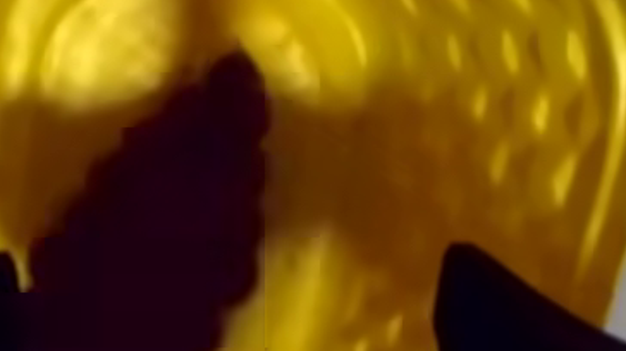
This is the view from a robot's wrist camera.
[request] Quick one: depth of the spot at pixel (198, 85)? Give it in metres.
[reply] 0.187 metres
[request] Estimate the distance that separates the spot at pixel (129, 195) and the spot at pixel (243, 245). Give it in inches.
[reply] 1.5 inches
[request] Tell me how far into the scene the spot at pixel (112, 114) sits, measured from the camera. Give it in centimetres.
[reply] 17.9 centimetres
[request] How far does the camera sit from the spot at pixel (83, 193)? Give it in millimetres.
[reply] 180 millimetres
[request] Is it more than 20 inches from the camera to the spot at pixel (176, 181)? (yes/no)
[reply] no
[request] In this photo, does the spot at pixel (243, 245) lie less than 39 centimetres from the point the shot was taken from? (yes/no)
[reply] yes
